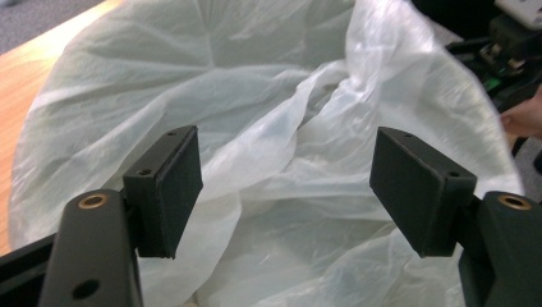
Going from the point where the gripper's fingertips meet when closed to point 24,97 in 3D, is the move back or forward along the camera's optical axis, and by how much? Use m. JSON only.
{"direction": "forward", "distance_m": 0.223}

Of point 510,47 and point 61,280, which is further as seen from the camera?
point 510,47

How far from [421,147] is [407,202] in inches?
0.74

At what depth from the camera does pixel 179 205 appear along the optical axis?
8.8 centimetres

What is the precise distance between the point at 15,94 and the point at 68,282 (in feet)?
1.33

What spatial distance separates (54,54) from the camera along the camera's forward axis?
36.3 cm

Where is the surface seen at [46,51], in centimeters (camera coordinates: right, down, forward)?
(-29.6, -13.4, 36.3)

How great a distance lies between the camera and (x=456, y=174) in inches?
2.95

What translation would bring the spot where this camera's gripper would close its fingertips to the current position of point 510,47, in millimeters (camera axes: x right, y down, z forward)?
(208, -89, 136)

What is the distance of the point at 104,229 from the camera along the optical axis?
0.199 feet

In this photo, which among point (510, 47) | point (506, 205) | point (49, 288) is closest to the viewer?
point (49, 288)

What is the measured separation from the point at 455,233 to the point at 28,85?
0.45 meters

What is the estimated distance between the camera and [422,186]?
81 millimetres

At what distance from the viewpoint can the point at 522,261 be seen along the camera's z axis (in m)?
0.05

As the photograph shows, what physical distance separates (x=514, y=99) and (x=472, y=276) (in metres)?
0.28

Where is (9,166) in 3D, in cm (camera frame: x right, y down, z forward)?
(-28.0, 1.4, 29.5)

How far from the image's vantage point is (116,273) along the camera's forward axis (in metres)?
0.05

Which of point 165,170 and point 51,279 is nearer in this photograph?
point 51,279

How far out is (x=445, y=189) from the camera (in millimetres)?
73

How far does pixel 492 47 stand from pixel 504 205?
28.0 centimetres

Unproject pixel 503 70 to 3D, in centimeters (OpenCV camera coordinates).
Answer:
(22.1, -7.9, 26.2)

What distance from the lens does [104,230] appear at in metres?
0.06

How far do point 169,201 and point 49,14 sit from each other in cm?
155.5

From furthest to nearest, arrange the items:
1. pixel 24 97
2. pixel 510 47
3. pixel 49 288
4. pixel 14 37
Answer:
1. pixel 14 37
2. pixel 24 97
3. pixel 510 47
4. pixel 49 288

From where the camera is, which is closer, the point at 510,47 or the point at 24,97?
the point at 510,47

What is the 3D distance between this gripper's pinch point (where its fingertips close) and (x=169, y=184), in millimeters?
46

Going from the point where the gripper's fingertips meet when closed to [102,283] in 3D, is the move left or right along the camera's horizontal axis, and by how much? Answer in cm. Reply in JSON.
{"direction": "left", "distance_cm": 3.4}
